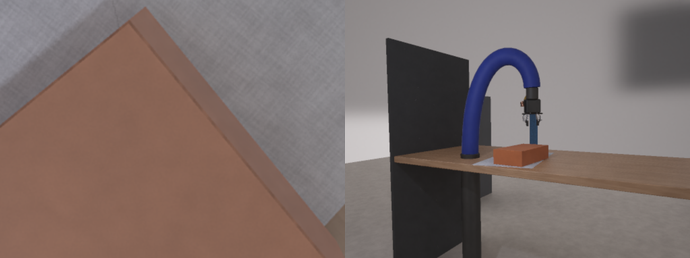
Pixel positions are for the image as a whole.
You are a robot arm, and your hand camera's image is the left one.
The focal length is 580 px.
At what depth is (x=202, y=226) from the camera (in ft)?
0.63

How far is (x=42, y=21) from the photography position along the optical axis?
23.5cm

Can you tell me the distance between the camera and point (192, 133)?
0.18 meters

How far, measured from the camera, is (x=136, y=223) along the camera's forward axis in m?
0.19

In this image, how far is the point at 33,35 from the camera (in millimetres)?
237

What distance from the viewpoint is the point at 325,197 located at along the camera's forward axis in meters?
0.25

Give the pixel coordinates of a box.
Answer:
(108, 207)
